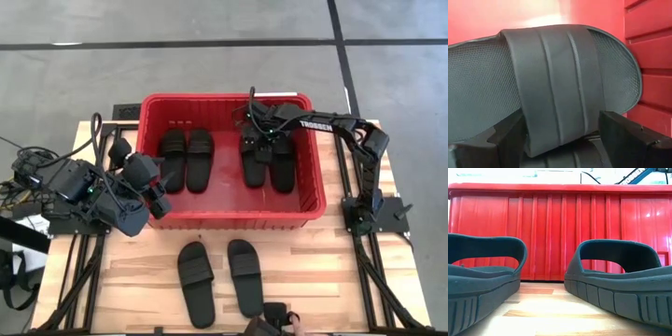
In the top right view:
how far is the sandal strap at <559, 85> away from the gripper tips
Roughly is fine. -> about 2 cm
